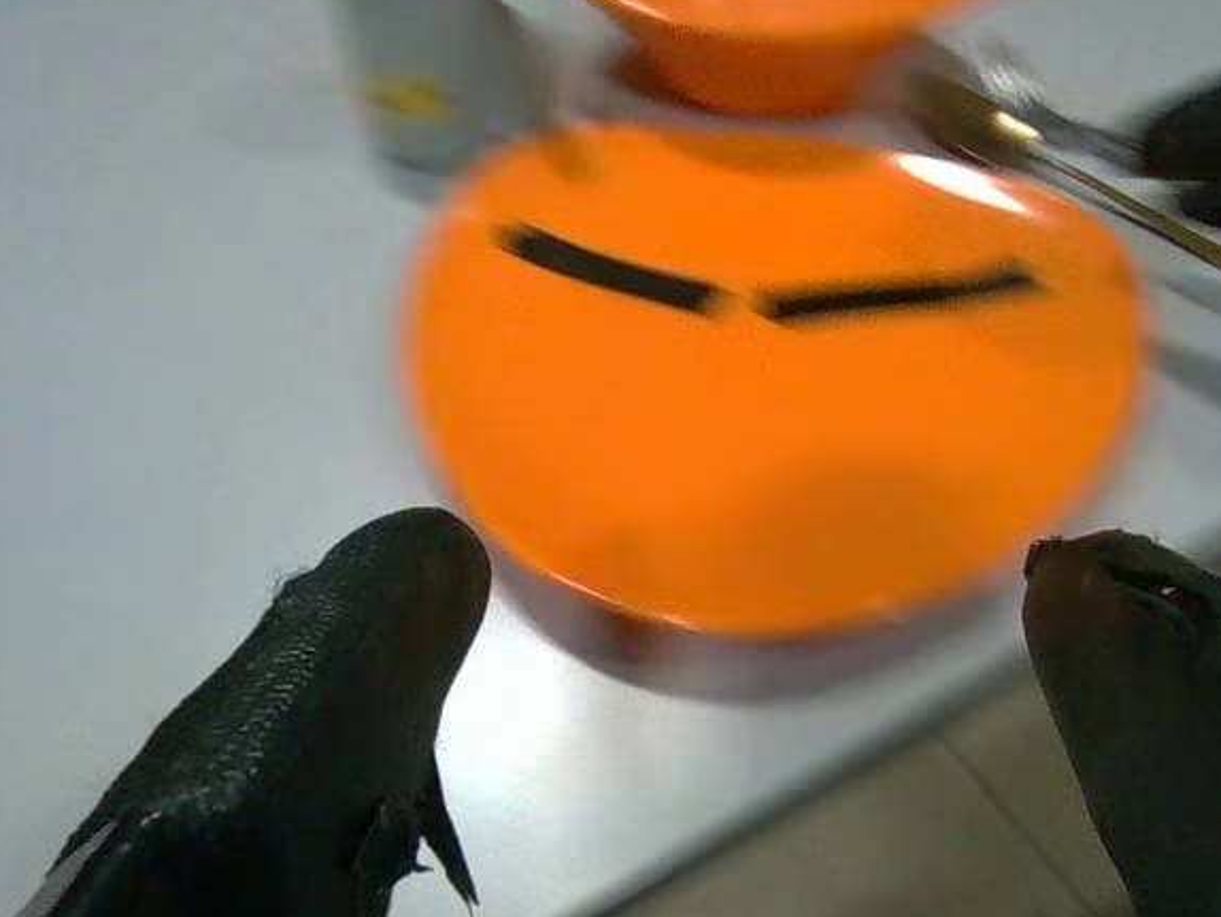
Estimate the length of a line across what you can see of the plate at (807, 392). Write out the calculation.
Physical size ~ 20.6 cm
Endpoints: (404, 328), (1120, 442)
Size in pixels = sqrt((1120 - 404)**2 + (442 - 328)**2) = 725 px
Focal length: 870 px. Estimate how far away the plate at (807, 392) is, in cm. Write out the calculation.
Depth = focal length * physical size / size in pixels = 870 * 20.6 / 725 = 24.7 cm
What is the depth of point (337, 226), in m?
0.317
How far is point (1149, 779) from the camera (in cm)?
7.7
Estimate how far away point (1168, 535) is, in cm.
22.7
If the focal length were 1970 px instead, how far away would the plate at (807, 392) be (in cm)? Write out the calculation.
Depth = focal length * physical size / size in pixels = 1970 * 20.6 / 725 = 56.0 cm
